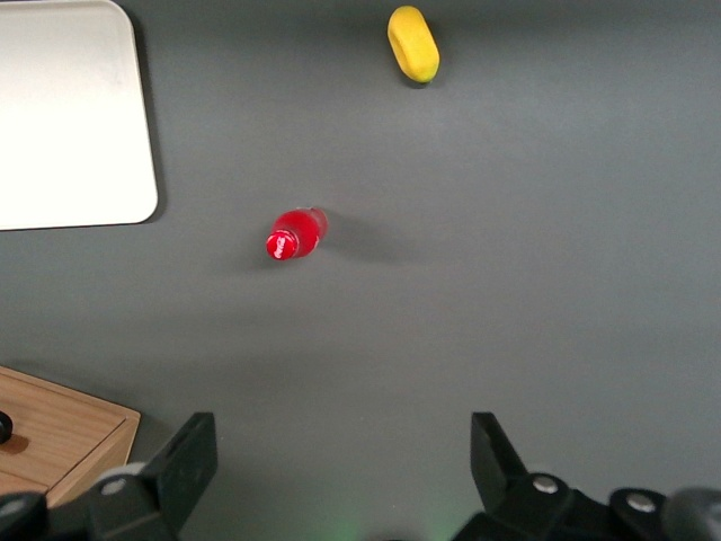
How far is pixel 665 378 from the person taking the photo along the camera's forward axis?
0.642 m

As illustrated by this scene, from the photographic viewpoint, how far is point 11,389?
0.587 m

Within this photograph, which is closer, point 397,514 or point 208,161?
point 208,161

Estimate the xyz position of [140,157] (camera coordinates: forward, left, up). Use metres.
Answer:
(0.563, 0.294, 0.149)

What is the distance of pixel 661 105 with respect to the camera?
555 millimetres

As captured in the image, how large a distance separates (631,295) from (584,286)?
0.072 m

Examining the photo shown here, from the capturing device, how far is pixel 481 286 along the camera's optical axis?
60.5cm

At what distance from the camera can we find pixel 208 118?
0.553m

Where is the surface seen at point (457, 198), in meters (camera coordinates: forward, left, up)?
(0.578, -0.123, 0.096)

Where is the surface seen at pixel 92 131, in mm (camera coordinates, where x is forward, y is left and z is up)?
(555, 352, 181)

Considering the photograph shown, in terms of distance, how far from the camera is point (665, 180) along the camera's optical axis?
1.894 feet

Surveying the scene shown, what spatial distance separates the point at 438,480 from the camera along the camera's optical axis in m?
0.670

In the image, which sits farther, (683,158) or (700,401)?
(700,401)

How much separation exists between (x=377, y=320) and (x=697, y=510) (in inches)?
19.70

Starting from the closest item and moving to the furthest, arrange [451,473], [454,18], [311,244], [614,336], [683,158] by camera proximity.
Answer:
[311,244] < [454,18] < [683,158] < [614,336] < [451,473]

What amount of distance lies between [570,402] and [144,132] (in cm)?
70.8

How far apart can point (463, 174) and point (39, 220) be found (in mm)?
570

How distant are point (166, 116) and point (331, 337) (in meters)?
0.364

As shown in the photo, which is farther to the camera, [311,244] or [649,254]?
[649,254]

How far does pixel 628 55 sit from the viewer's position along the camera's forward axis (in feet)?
1.776

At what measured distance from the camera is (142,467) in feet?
0.353

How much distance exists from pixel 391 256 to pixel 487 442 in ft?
1.575

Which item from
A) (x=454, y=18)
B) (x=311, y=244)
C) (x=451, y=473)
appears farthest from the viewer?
(x=451, y=473)
